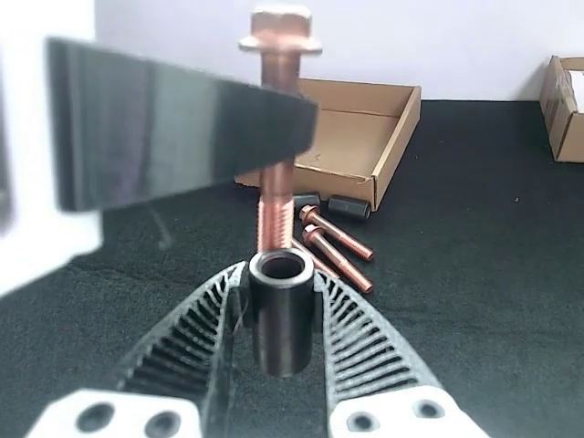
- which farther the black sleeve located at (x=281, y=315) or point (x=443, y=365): point (x=443, y=365)
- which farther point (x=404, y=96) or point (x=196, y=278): point (x=404, y=96)
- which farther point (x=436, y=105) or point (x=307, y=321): point (x=436, y=105)
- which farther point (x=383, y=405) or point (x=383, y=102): point (x=383, y=102)
